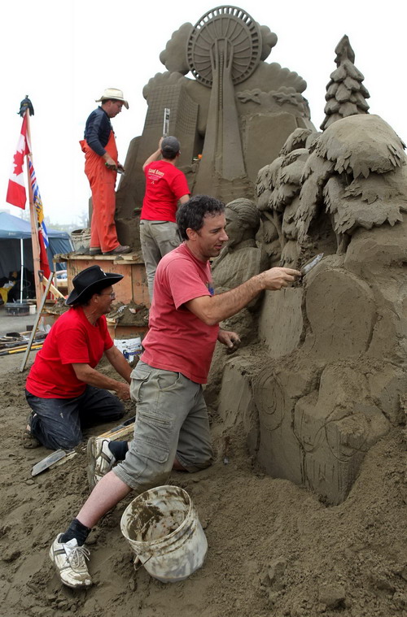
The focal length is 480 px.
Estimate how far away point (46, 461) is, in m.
2.905
